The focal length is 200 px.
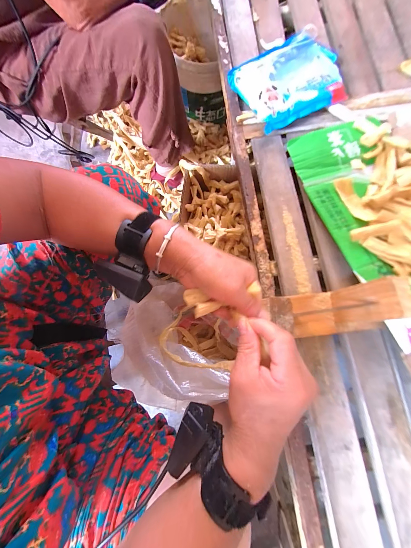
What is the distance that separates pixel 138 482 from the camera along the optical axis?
0.851 ft

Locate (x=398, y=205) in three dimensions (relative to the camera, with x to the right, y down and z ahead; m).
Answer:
(0.301, -0.107, 0.311)

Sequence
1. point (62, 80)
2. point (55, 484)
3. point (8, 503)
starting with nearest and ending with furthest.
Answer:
point (8, 503) → point (55, 484) → point (62, 80)

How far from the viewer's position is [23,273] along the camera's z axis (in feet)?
0.96

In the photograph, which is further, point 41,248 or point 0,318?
point 41,248

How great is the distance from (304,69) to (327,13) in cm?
18.5

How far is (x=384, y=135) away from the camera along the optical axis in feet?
1.15

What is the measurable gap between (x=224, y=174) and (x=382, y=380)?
19.86 inches

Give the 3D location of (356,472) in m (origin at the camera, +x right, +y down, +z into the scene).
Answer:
(0.204, 0.269, 0.269)

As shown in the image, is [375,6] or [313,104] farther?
[375,6]

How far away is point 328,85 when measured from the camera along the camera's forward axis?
380mm

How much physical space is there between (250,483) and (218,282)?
172mm

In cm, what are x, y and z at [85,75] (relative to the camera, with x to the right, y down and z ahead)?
(-24.1, -39.9, 39.8)

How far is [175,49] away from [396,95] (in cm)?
59.9

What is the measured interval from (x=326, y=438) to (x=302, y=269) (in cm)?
24.4

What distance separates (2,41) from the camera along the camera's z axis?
0.38 meters

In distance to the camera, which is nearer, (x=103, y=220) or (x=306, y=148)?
(x=103, y=220)

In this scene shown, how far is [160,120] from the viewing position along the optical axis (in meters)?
0.46

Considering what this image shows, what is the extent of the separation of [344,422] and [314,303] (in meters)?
0.17

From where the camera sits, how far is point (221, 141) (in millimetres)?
709

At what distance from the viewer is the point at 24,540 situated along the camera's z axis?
15.1cm

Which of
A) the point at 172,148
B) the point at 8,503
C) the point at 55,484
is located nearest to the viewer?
the point at 8,503

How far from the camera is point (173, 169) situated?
2.184 ft
